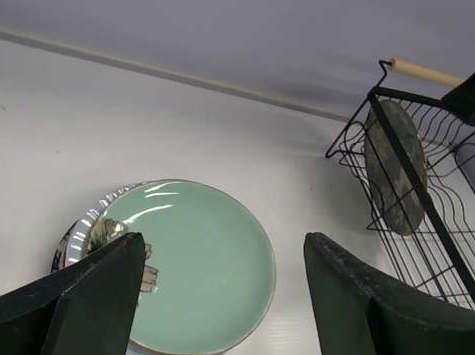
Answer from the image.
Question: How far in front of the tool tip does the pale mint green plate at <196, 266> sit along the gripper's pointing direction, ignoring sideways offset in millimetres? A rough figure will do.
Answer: 125

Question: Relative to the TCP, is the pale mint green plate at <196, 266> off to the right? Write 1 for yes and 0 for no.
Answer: 0

